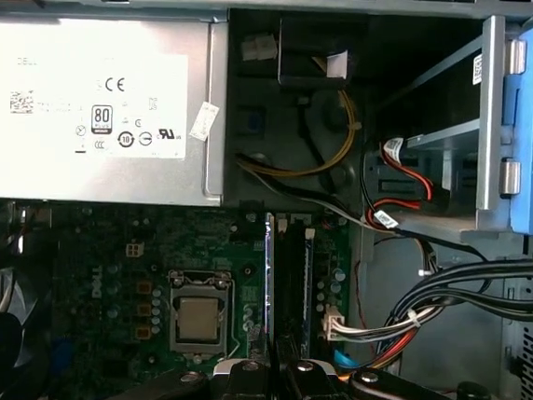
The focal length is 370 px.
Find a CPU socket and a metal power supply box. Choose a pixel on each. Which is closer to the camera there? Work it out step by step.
CPU socket: at (202, 296), depth ≈ 29.1 cm
Metal power supply box: at (74, 108), depth ≈ 15.3 cm
Comparison: 15.3 < 29.1
Answer: metal power supply box
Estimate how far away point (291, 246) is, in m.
0.286
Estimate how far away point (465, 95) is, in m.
0.171
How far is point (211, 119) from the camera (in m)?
0.152
